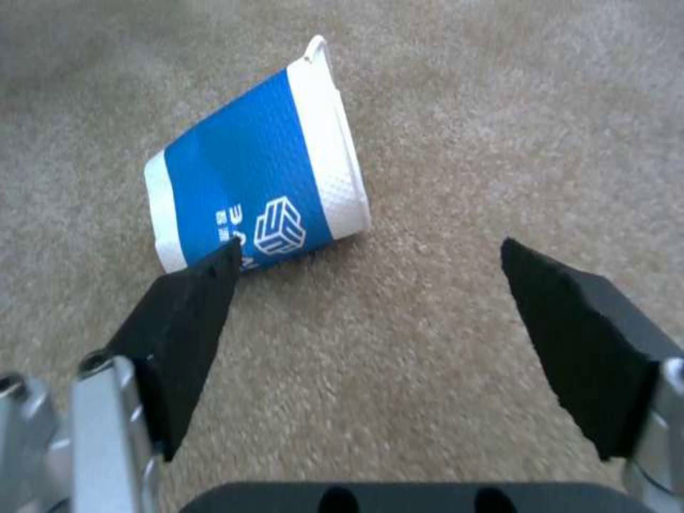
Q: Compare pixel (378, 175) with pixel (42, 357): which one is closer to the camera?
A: pixel (42, 357)
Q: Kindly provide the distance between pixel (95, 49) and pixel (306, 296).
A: approximately 435 mm
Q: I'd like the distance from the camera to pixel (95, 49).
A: approximately 453 mm
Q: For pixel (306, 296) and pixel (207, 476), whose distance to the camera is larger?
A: pixel (306, 296)
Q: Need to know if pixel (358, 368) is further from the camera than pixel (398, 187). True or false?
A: false
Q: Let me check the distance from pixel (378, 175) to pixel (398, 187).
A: approximately 20 mm
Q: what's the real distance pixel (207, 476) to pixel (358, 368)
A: approximately 92 mm
